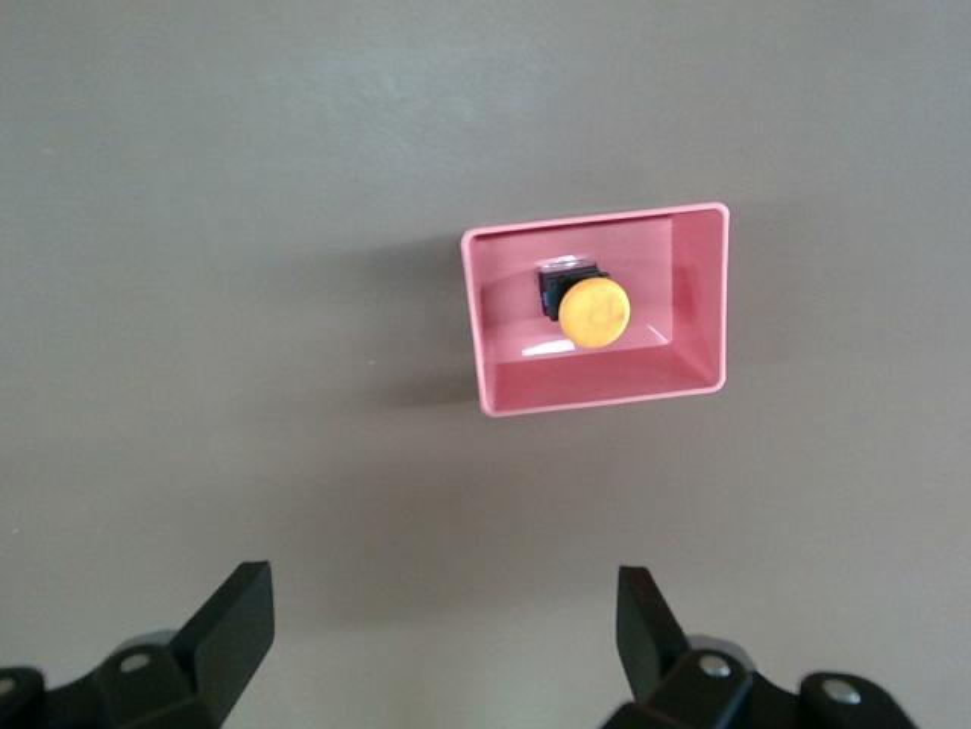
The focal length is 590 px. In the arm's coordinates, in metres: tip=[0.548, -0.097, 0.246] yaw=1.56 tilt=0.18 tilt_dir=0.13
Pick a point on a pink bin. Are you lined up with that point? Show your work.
Pink bin: pixel (665, 254)
Going straight down, the gripper lands at: (459, 348)
Offset right in the picture ~ 0.137 m
Offset up in the picture ~ 0.062 m
Picture right, in the arm's axes = (cos(yaw), sin(yaw)) = (cos(1.56), sin(1.56)) = (0.011, 1.000)
Picture up, in the arm's axes = (-sin(yaw), cos(yaw)) = (-1.000, 0.011)
Move = offset right * picture right + offset up * picture up = 0.137 * (0.011, 1.000) + 0.062 * (-1.000, 0.011) = (-0.060, 0.138) m
Target = tip + move = (0.548, -0.097) + (-0.060, 0.138) = (0.488, 0.041) m
Length of the move = sqrt((-0.060)**2 + 0.138**2) = 0.150 m
Lined up (within 0.02 m)? 0.150 >= 0.02, so no
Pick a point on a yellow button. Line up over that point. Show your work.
Yellow button: pixel (595, 307)
Going straight down, the gripper lands at: (459, 348)
Offset right in the picture ~ 0.075 m
Offset up in the picture ~ 0.043 m
Picture right, in the arm's axes = (cos(yaw), sin(yaw)) = (cos(1.56), sin(1.56)) = (0.011, 1.000)
Picture up, in the arm's axes = (-sin(yaw), cos(yaw)) = (-1.000, 0.011)
Move = offset right * picture right + offset up * picture up = 0.075 * (0.011, 1.000) + 0.043 * (-1.000, 0.011) = (-0.042, 0.075) m
Target = tip + move = (0.548, -0.097) + (-0.042, 0.075) = (0.506, -0.022) m
Length of the move = sqrt((-0.042)**2 + 0.075**2) = 0.086 m
Lined up before moving (within 0.02 m)? 0.086 >= 0.02, so no
